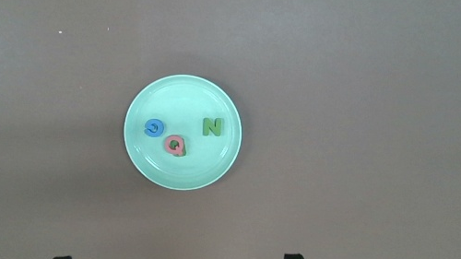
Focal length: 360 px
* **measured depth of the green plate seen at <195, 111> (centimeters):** 61.6
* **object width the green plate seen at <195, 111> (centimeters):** 19.8
